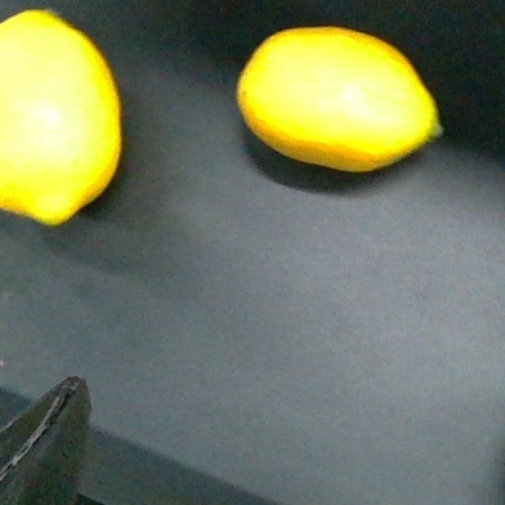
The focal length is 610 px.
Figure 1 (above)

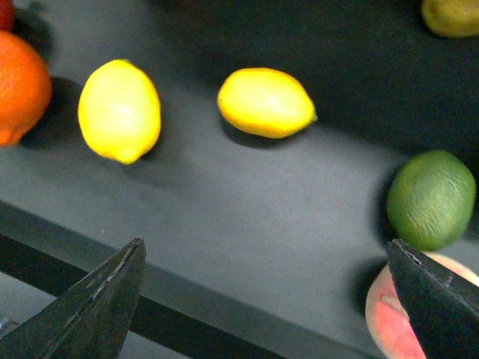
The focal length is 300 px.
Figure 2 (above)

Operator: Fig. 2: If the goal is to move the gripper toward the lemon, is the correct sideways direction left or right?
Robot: left
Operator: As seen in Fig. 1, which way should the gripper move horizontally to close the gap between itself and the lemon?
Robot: left
